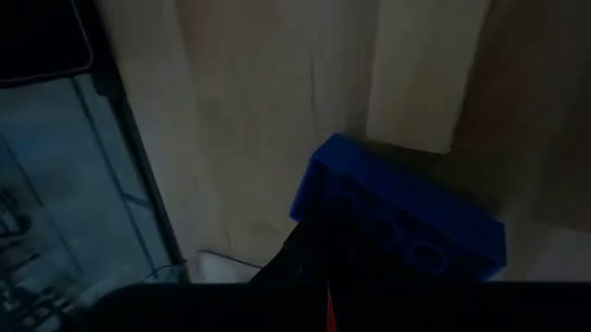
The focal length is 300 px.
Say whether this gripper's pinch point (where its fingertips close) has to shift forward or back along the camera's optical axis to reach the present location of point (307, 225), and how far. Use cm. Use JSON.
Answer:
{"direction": "back", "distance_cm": 2.2}

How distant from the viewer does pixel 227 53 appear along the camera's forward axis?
12.4cm

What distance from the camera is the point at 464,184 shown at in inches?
3.98

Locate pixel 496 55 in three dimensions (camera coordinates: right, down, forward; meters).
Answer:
(0.055, -0.031, 0.081)

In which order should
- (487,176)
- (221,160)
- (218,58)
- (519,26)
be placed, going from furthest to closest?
1. (221,160)
2. (218,58)
3. (487,176)
4. (519,26)

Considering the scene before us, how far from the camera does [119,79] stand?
6.54 inches

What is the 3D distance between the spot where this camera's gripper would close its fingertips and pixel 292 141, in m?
0.038

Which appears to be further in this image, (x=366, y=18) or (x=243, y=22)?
(x=243, y=22)

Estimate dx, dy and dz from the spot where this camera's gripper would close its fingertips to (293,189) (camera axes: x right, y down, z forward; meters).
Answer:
(-0.012, -0.008, 0.032)

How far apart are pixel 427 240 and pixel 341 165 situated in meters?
0.033

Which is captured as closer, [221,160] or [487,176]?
[487,176]

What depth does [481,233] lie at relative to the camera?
0.289 feet

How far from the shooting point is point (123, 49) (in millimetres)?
155

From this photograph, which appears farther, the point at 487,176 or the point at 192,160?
the point at 192,160

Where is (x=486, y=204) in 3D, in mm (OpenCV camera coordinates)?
(64, 12, 101)

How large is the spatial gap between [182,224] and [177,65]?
0.113 meters

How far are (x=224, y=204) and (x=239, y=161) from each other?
0.117 feet

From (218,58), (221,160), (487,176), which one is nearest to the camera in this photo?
(487,176)

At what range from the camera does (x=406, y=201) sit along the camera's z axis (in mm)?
89

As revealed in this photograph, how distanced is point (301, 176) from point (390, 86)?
0.064 metres

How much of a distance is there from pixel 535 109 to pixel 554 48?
0.052 feet

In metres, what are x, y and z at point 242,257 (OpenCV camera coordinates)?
(-0.035, 0.058, 0.191)

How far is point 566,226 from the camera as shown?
9.2cm

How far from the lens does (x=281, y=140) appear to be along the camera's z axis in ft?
0.432

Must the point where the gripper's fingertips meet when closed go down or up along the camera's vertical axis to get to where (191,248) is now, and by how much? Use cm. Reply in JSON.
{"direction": "down", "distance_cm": 4.1}

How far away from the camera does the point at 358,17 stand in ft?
0.305

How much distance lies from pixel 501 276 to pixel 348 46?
100 millimetres
